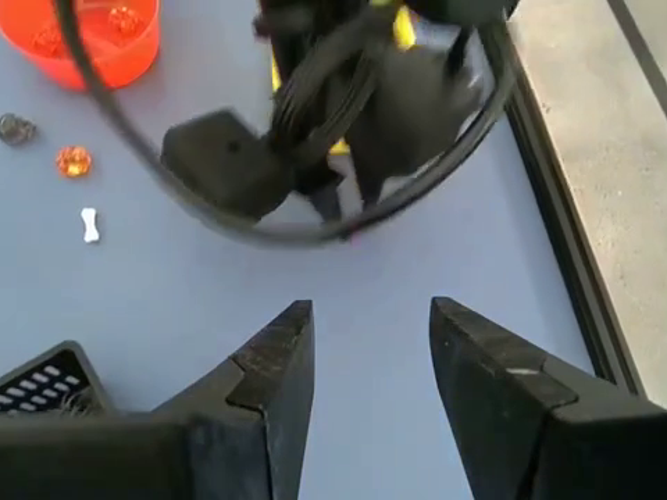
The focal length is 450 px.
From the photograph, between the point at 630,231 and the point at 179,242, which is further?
the point at 630,231

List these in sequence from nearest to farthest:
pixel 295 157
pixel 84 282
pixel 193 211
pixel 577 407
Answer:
pixel 577 407 → pixel 295 157 → pixel 84 282 → pixel 193 211

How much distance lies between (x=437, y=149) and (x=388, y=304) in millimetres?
149

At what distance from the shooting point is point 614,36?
1669 mm

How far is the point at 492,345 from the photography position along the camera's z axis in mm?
80

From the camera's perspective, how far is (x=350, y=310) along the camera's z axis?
33.1cm

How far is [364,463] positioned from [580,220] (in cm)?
25.0

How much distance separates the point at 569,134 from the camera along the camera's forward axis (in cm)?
146.6

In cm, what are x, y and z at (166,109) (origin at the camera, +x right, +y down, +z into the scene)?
(-13.8, -11.6, 37.0)

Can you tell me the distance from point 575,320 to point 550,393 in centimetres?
32.8

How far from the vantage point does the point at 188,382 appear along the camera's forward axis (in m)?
0.30

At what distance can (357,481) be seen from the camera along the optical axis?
0.959 ft

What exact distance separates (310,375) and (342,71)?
0.16m

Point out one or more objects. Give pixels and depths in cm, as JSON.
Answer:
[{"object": "small orange pumpkin", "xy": [74, 161], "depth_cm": 33.4}]

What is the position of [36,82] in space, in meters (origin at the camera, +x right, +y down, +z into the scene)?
(-0.243, -0.137, 0.363)

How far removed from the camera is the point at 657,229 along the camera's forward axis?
137.3 cm

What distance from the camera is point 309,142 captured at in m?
0.22

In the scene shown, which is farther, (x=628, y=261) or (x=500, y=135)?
(x=628, y=261)
